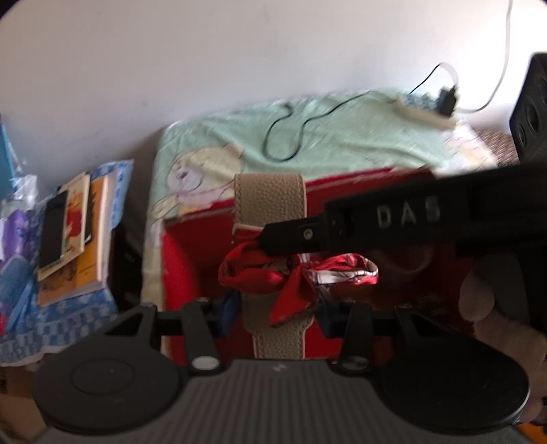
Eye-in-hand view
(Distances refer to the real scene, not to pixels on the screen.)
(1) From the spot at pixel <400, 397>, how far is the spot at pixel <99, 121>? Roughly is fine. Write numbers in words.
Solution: twenty-seven inches
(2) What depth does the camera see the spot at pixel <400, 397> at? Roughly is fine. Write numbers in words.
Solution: two inches
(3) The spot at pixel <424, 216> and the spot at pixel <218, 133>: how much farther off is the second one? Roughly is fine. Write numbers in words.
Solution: seventeen inches
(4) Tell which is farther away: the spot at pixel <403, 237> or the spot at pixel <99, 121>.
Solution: the spot at pixel <99, 121>
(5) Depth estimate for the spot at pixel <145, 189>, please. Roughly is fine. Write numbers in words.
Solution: twenty-six inches
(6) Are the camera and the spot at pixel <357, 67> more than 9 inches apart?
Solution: yes
